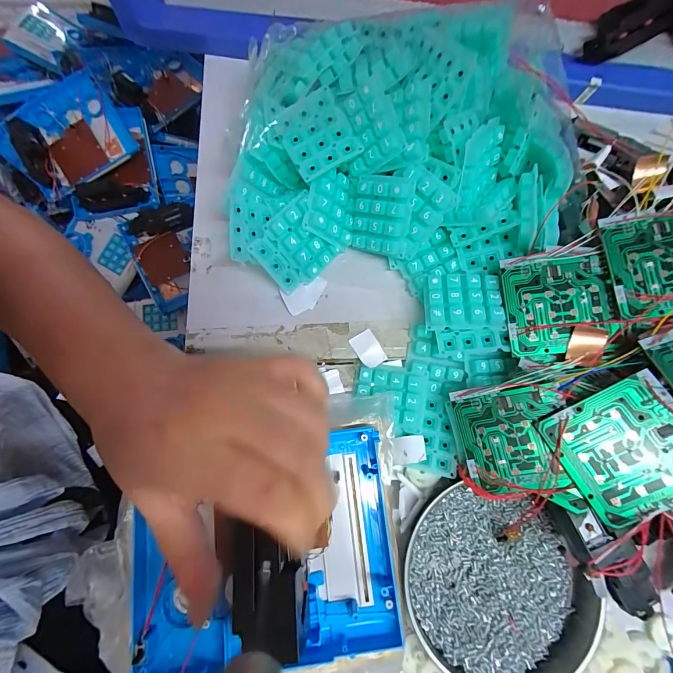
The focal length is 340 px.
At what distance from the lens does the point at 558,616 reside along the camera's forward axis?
245 mm

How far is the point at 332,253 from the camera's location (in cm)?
29.1

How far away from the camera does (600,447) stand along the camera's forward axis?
21.5cm

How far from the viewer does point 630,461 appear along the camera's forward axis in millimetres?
209

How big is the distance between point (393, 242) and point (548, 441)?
0.590ft

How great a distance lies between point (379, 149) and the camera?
0.844ft

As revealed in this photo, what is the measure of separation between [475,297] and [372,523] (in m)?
0.181

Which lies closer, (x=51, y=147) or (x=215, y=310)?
(x=215, y=310)

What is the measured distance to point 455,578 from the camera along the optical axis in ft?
0.824

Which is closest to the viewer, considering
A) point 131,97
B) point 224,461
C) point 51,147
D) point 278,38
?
point 224,461

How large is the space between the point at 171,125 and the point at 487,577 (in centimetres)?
78.6

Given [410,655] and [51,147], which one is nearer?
[410,655]

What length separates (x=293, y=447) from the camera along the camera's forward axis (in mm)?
145

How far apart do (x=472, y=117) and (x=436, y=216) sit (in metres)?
0.087

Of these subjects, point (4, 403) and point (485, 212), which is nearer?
point (485, 212)

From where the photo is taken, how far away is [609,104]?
348 mm

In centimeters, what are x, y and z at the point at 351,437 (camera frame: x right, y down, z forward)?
(1.1, 7.1, 24.0)

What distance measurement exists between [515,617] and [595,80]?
481 mm

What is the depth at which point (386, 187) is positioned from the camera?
0.846 ft

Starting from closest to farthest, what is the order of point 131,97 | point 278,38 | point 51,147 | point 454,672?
point 454,672
point 278,38
point 51,147
point 131,97

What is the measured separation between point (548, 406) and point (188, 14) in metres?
0.484

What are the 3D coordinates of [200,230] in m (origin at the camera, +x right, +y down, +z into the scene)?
(-0.120, -0.094, 0.300)

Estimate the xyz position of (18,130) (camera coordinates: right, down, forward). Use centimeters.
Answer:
(-45.3, -29.3, 48.2)
